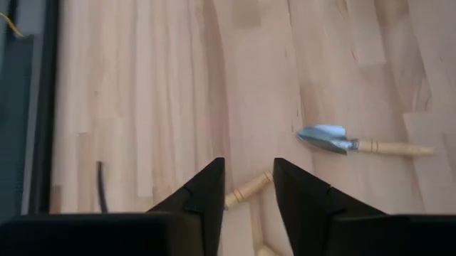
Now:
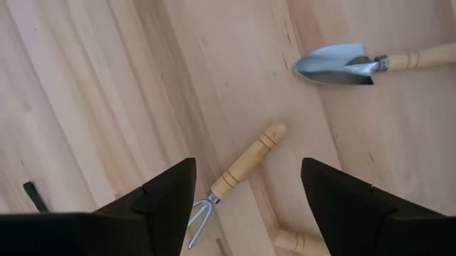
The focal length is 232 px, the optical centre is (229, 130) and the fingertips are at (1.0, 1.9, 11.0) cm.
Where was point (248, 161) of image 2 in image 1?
[254, 186]
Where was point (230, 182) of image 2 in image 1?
[238, 197]
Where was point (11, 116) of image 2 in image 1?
[107, 118]
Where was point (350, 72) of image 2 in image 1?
[332, 143]
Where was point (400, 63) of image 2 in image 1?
[366, 146]
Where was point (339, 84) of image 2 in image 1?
[324, 149]
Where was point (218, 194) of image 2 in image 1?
[228, 204]
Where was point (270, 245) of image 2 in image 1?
out of view
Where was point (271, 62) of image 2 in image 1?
[282, 126]
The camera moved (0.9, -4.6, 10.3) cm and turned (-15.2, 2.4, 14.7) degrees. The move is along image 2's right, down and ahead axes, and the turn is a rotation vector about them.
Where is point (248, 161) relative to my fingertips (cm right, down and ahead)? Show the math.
Match in image 1: (254, 186)
Lens distortion: small
With the camera's turn undone = (254, 186) rotated by (15.2, -2.4, -14.7) degrees = (249, 117)
Disparity in y = 117 - 161 = -44 px
Pixels from centre = 117 - 130 = -13 px
Depth = (focal length * move down - pixels from centre * move ahead) / disparity = (232 * (-4.6) - (-13) * 10.3) / (-44) = (-1067.2 - (-133.9)) / (-44) = -933.3 / (-44) = 21.2 cm
Right of the camera = (x - centre x) * depth / focal length = (248 - 229) * 21.2 / 232 = 1.7 cm
Down from the camera = (y - centre y) * depth / focal length = (161 - 130) * 21.2 / 232 = 2.8 cm
Offset = (right, down, depth) - fingertips = (1.7, 2.8, 21.2) - (1.0, 1.9, 11.0) = (0.7, 0.9, 10.2) cm
Between the fingers? no
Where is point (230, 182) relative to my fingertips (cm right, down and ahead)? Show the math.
Match in image 1: (238, 197)
Lens distortion: small
With the camera's turn undone = (238, 197) rotated by (15.2, -2.4, -14.7) degrees = (237, 131)
Disparity in y = 131 - 182 = -51 px
Pixels from centre = 131 - 130 = 1 px
Depth = (focal length * move down - pixels from centre * move ahead) / disparity = (232 * (-4.6) - 1 * 10.3) / (-51) = (-1067.2 - 10.3) / (-51) = -1077.5 / (-51) = 21.1 cm
Right of the camera = (x - centre x) * depth / focal length = (230 - 229) * 21.1 / 232 = 0.1 cm
Down from the camera = (y - centre y) * depth / focal length = (182 - 130) * 21.1 / 232 = 4.7 cm
Offset = (right, down, depth) - fingertips = (0.1, 4.7, 21.1) - (1.0, 1.9, 11.0) = (-0.9, 2.8, 10.1) cm
Between the fingers? no
